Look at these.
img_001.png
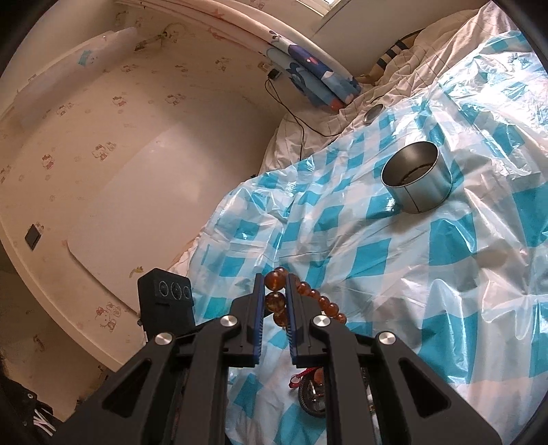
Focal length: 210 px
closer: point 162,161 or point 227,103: Point 162,161
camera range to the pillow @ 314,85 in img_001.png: 76.1 centimetres
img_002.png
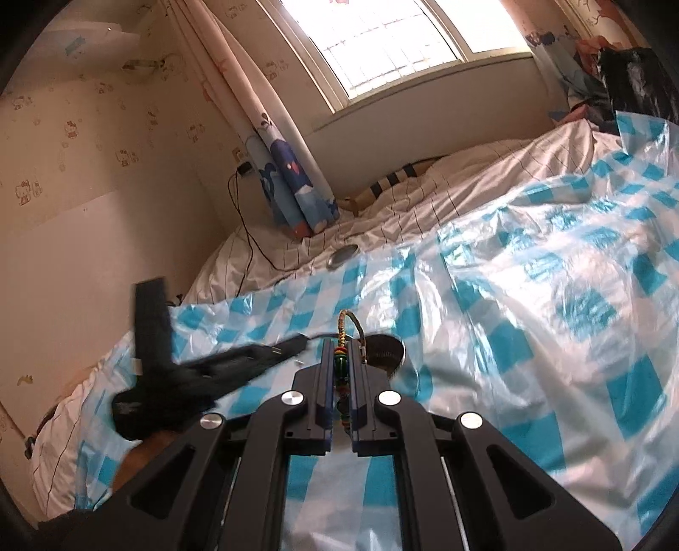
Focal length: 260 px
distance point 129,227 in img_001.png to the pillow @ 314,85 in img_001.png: 99.8 centimetres
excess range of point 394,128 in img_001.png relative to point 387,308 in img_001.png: 23.5 centimetres
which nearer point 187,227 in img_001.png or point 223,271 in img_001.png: Point 223,271 in img_001.png
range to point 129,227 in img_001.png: 72.1 centimetres
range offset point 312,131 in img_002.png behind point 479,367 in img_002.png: 75.0 centimetres
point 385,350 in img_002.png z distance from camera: 28.5 centimetres
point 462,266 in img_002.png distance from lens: 36.7 centimetres
